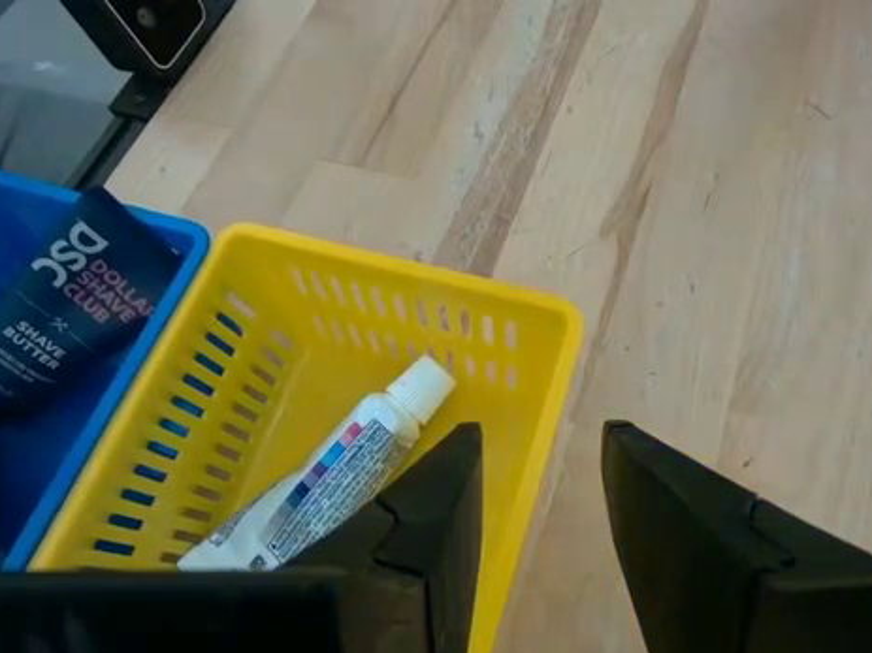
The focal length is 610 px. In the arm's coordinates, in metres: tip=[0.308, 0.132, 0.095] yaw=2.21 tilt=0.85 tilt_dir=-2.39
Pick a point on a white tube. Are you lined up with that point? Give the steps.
White tube: pixel (319, 478)
Going straight down, the gripper lands at: (554, 540)
Offset right in the image ~ -0.069 m
Offset up in the image ~ 0.015 m
Image right, in the arm's axes = (cos(yaw), sin(yaw)) = (cos(2.21), sin(2.21)) = (-0.597, 0.803)
Image up, in the arm's axes = (-sin(yaw), cos(yaw)) = (-0.803, -0.597)
Move = offset right * image right + offset up * image up = -0.069 * (-0.597, 0.803) + 0.015 * (-0.803, -0.597) = (0.029, -0.064) m
Target = tip + move = (0.308, 0.132) + (0.029, -0.064) = (0.337, 0.068) m
Distance to move = sqrt(0.029**2 + (-0.064)**2) = 0.070 m
Lined up (within 0.02 m)? 0.070 >= 0.02, so no
